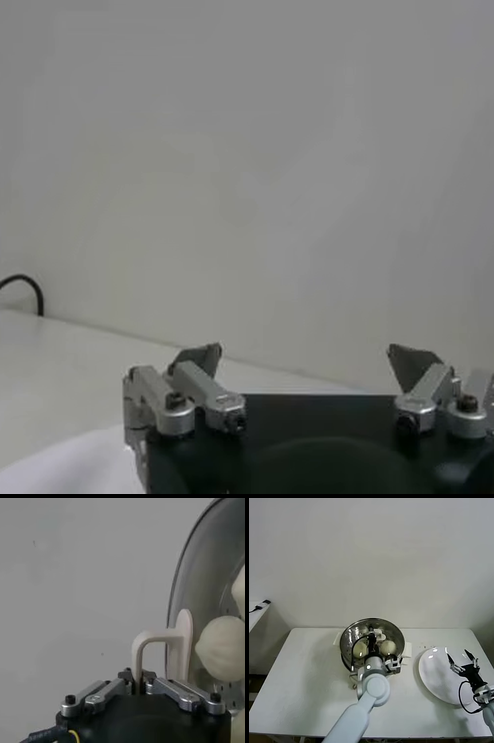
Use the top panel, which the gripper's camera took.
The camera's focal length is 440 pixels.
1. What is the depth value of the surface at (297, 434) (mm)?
142 mm
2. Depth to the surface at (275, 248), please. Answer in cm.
51 cm
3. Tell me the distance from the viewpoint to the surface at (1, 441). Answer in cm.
34 cm
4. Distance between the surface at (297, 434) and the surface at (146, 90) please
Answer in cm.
49 cm
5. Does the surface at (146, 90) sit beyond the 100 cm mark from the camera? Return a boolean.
False
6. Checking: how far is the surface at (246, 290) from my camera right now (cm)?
53 cm
